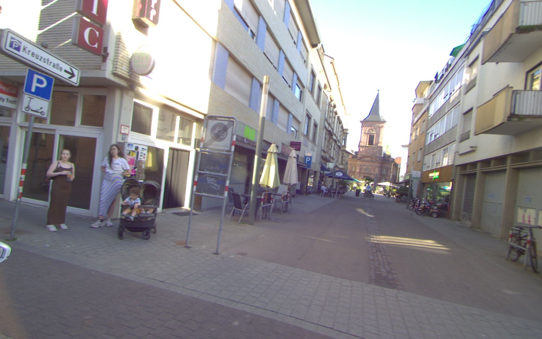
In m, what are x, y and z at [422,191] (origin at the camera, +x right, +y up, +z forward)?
(16.63, -1.52, 30.79)

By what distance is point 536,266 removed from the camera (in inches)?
277

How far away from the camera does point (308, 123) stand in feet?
86.6

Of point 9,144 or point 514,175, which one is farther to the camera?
point 514,175

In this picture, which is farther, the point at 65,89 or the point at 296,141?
the point at 296,141

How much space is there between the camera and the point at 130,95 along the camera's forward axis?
22.0ft

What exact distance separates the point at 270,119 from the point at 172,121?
14.4 metres

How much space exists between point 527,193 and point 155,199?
1430 cm

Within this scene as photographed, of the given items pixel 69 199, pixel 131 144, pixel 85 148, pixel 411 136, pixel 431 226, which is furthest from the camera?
pixel 411 136

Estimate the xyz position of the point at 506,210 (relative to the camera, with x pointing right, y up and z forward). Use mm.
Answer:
(10433, -1449, 12396)

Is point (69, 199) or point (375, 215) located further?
point (375, 215)

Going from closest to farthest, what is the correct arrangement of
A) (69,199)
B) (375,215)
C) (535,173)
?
(69,199)
(535,173)
(375,215)

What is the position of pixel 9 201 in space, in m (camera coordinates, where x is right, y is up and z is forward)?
(-7.04, -0.63, 7.46)

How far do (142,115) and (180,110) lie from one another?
16918 millimetres

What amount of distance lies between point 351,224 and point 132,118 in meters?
8.91

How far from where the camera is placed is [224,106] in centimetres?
1055

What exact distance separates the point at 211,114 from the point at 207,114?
8.7 inches

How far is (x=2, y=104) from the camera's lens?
23.5 feet

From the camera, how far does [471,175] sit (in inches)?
714

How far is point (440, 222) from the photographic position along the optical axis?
17.5 m

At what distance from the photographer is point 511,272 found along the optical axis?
263 inches

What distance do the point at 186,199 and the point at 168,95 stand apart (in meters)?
3.65

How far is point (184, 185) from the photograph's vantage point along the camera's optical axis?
966cm
